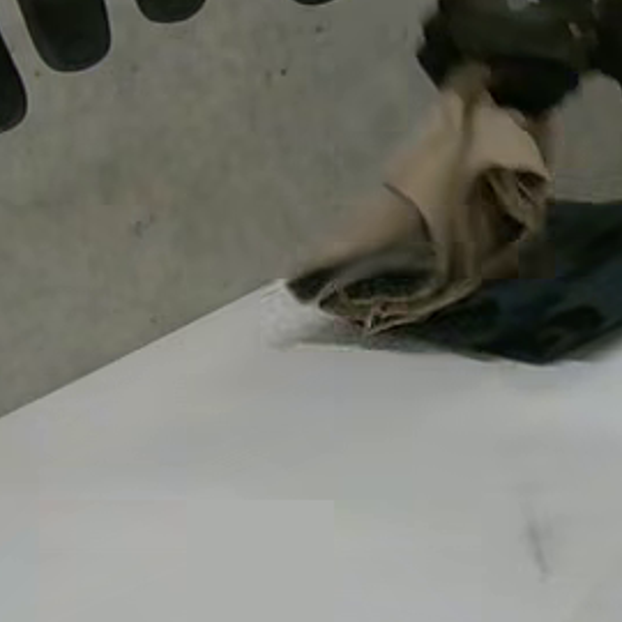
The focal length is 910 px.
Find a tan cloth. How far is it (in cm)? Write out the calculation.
Position in the image: (454, 213)
Edge pixels: (385, 181), (501, 275)
Span in pixels = sqrt((501 - 385)**2 + (275 - 181)**2) = 149 px
Actual span ~ 10.6 cm
Distance from the camera = focal length * actual span / span in pixels = 910 * 10.6 / 149 = 64.7 cm
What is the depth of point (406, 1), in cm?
110.5
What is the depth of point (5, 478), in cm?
62.7
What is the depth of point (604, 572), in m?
0.39
